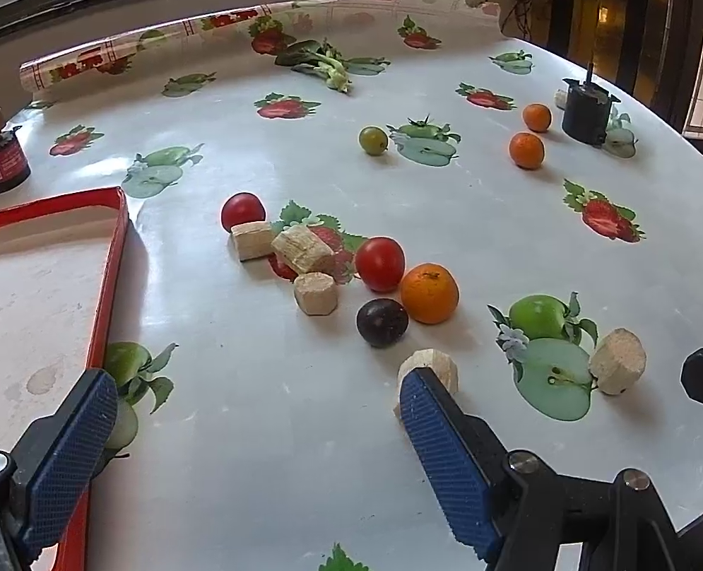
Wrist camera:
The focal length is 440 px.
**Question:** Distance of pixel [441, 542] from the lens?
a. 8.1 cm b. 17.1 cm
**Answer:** b. 17.1 cm

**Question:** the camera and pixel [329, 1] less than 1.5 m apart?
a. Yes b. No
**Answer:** a. Yes

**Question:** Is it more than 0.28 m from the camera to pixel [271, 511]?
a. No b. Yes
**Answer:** a. No

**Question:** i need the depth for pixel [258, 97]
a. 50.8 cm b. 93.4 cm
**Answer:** a. 50.8 cm

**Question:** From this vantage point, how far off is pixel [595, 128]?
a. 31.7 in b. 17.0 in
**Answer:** b. 17.0 in

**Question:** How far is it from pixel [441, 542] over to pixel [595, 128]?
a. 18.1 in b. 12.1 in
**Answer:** a. 18.1 in

